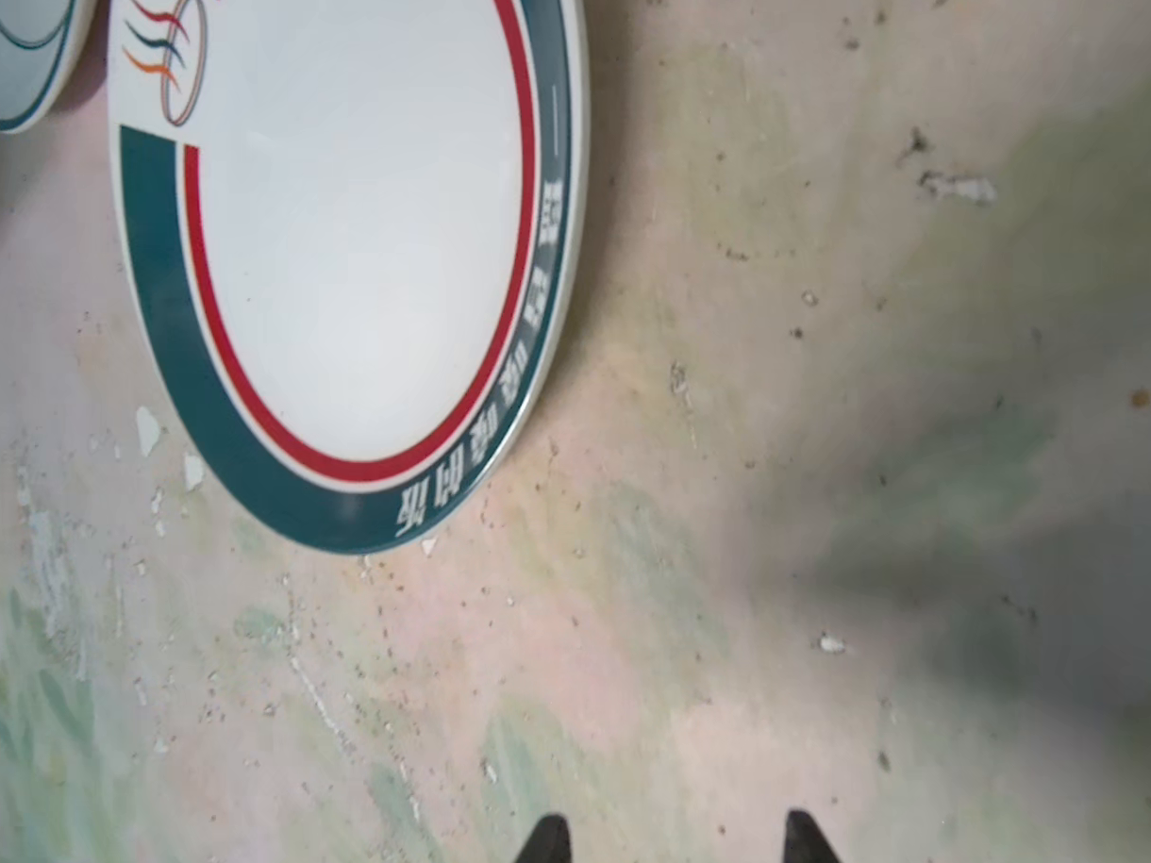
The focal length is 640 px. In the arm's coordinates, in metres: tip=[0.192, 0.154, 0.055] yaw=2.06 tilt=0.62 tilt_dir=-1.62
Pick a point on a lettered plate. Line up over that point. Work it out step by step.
Lettered plate: at (351, 49)
Where the gripper would land: (775, 701)
Error right in the picture: about -0.118 m
Error up in the picture: about 0.140 m
Picture right, in the arm's axes = (cos(yaw), sin(yaw)) = (cos(2.06), sin(2.06)) = (-0.470, 0.883)
Picture up, in the arm's axes = (-sin(yaw), cos(yaw)) = (-0.883, -0.470)
Move = error right * picture right + error up * picture up = -0.118 * (-0.470, 0.883) + 0.140 * (-0.883, -0.470) = (-0.068, -0.170) m
Goal = tip + move = (0.192, 0.154) + (-0.068, -0.170) = (0.124, -0.016) m
Length of the move = sqrt((-0.068)^2 + (-0.170)^2) = 0.183 m
Lined up before the move (within 0.02 m)? 0.183 >= 0.02, so no
